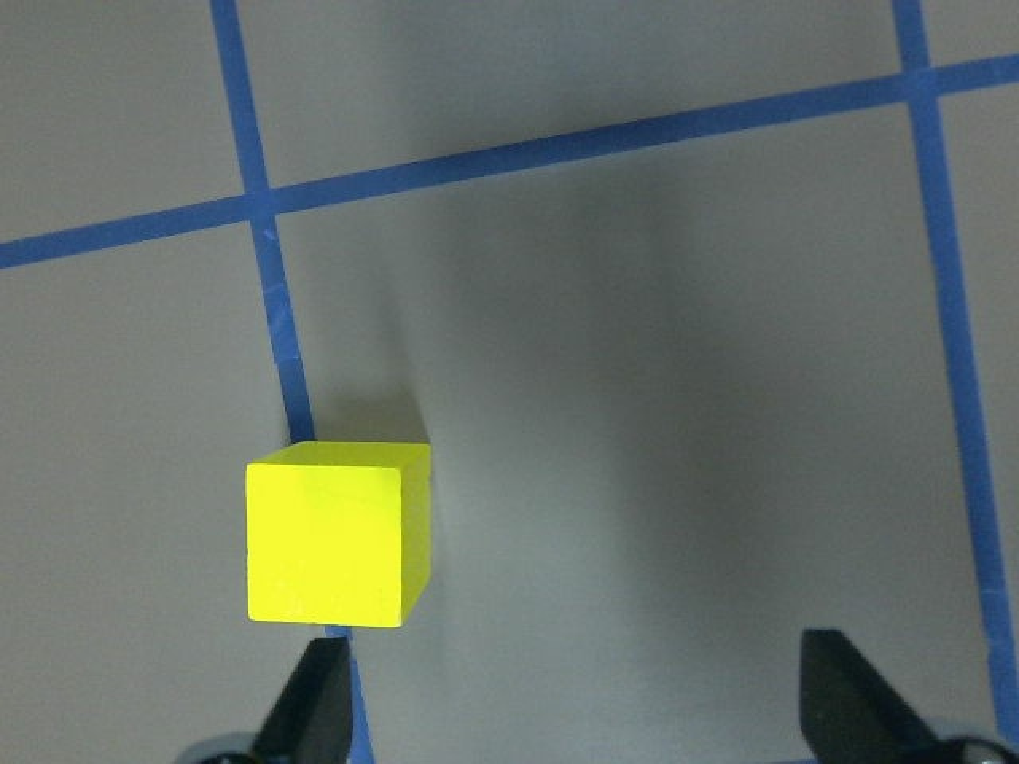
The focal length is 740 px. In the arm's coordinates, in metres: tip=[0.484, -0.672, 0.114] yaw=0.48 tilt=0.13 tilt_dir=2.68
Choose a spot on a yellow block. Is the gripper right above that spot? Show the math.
Yellow block: at (338, 535)
Where the gripper would land: (573, 537)
Gap right in the picture ≈ -0.072 m
Gap up in the picture ≈ 0.011 m
Picture right, in the arm's axes = (cos(yaw), sin(yaw)) = (cos(0.48), sin(0.48)) = (0.887, 0.462)
Picture up, in the arm's axes = (-sin(yaw), cos(yaw)) = (-0.462, 0.887)
Move = gap right × picture right + gap up × picture up = -0.072 × (0.887, 0.462) + 0.011 × (-0.462, 0.887) = (-0.069, -0.024) m
Goal = tip + move = (0.484, -0.672) + (-0.069, -0.024) = (0.415, -0.696) m
Distance to move = √((-0.069)² + (-0.024)²) = 0.073 m
Lined up (within 0.02 m)? 0.073 ≥ 0.02, so no
